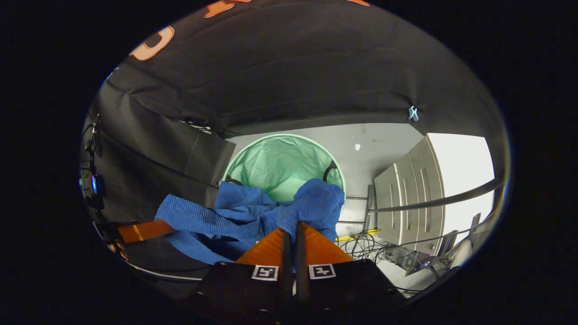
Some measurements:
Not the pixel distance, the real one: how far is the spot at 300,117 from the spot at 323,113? My estimate is 15.7 centimeters.
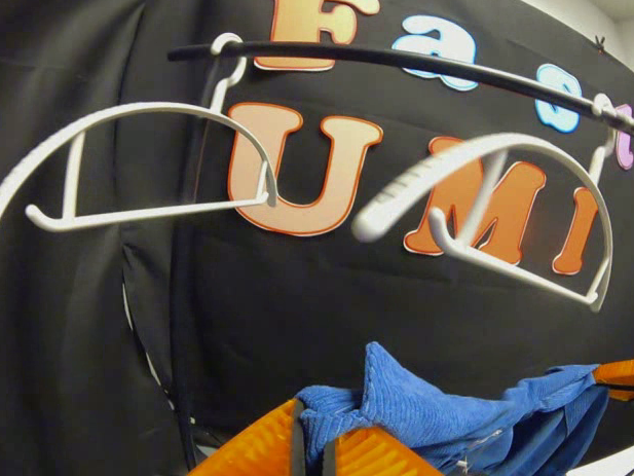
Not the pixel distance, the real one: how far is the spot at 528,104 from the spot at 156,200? My estimate is 95.7 centimeters.
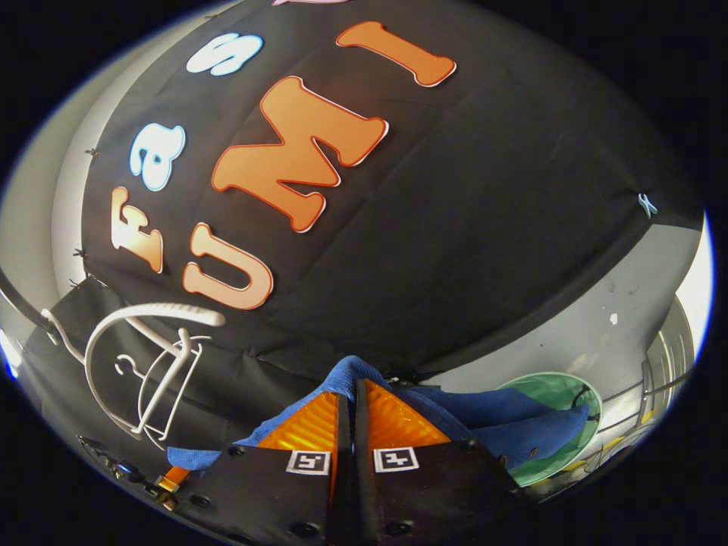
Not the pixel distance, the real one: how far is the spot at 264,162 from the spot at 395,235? My estimate is 38.3 centimeters.
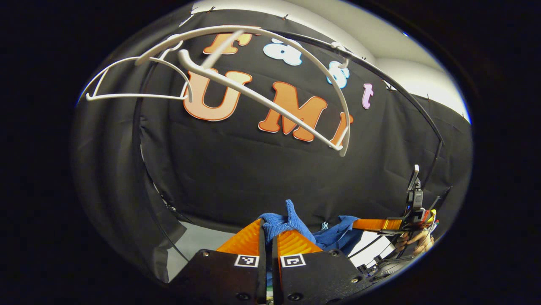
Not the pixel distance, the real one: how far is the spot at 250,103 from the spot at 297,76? My estimate is 30.6 centimeters.
